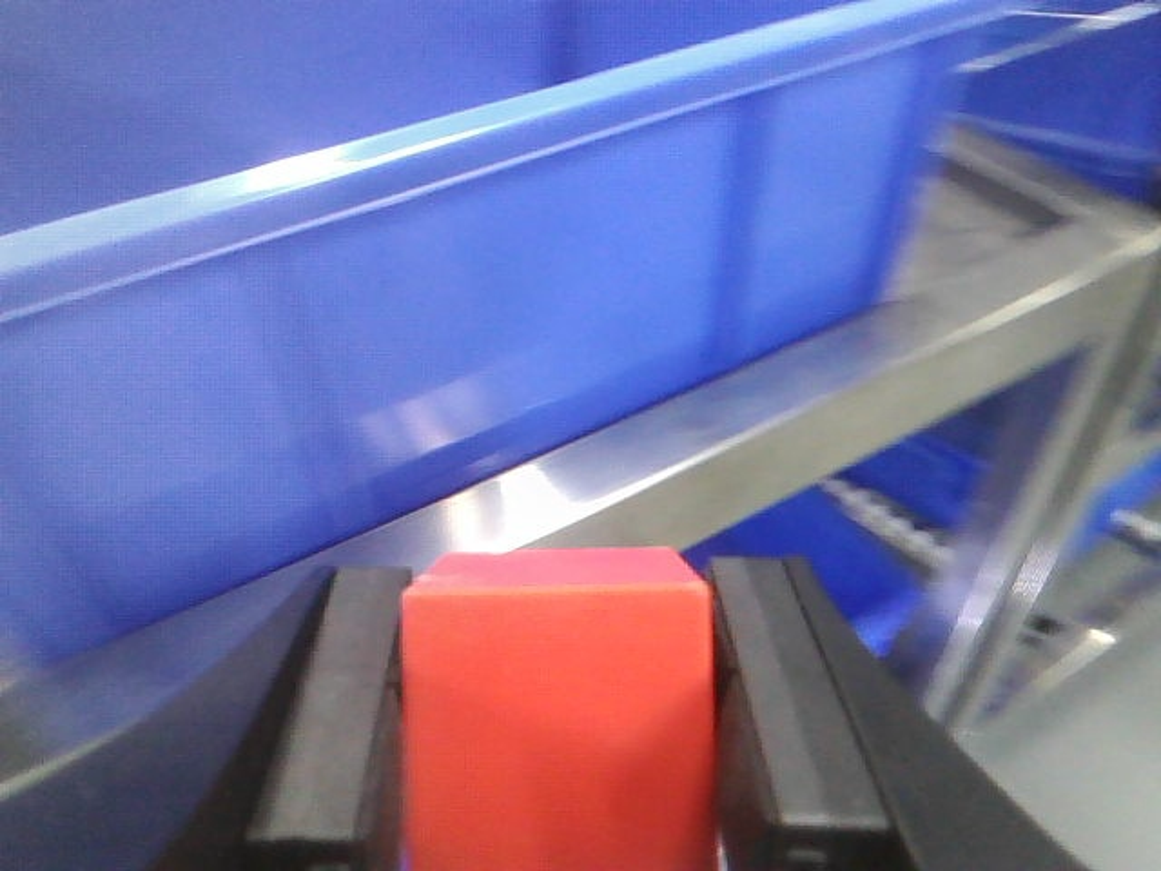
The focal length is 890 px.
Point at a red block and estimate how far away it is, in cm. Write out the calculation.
Position in the image: (557, 666)
Endpoints: (406, 711), (712, 709)
Span in the image = √((712 − 406)² + (711 − 709)²) = 306 px
Physical span ≈ 3.4 cm
Distance from the camera = focal length × physical span / span in the image = 890 × 3.4 / 306 = 9.9 cm
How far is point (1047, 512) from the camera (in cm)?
64.8
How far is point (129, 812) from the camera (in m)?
0.065
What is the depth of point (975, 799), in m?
0.071
